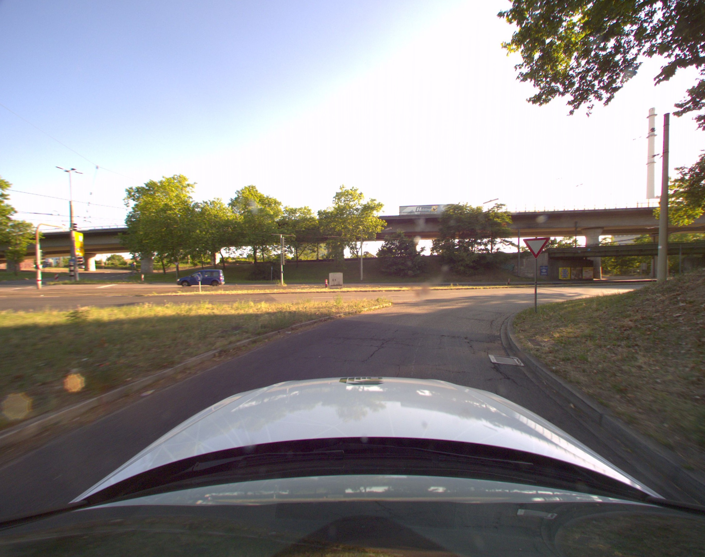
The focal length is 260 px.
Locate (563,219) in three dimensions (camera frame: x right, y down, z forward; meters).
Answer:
(48.19, -13.22, 61.84)

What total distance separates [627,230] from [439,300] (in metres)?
90.2

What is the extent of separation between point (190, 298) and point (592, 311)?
742 inches

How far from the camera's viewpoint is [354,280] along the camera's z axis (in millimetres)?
49292

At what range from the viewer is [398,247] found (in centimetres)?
5253

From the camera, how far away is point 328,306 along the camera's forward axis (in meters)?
11.7

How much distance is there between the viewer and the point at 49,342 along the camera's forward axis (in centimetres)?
504

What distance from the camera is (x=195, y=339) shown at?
18.5ft

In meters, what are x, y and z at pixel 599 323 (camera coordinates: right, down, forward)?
(5.97, 1.13, 6.51)

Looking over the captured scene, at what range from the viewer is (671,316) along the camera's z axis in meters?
5.45

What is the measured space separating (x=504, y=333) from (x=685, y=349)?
3.46 meters

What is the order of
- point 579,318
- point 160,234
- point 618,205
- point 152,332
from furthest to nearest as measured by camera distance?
point 618,205
point 160,234
point 579,318
point 152,332

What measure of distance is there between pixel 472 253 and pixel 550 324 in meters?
48.9

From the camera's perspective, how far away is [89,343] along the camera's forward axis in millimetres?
4967

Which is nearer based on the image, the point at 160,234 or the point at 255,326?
the point at 255,326

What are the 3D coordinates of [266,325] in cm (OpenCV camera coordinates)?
(-245, 129, 709)

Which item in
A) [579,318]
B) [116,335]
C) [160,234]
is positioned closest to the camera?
[116,335]

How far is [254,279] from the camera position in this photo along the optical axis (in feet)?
150

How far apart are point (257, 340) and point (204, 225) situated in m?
43.7

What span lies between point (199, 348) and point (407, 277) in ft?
159

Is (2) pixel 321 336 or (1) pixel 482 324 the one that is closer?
(2) pixel 321 336

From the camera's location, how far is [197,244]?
39394 mm

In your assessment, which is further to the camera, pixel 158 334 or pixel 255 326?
pixel 255 326
